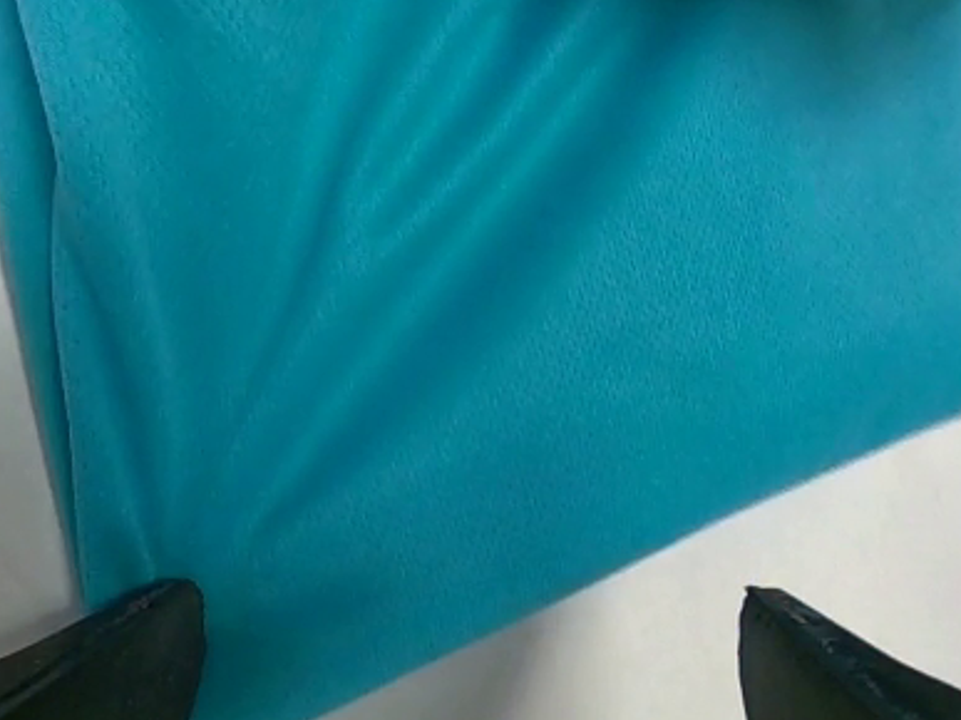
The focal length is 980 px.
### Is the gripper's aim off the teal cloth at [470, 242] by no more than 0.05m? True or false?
true

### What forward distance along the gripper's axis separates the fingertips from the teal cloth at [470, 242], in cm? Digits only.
5.8

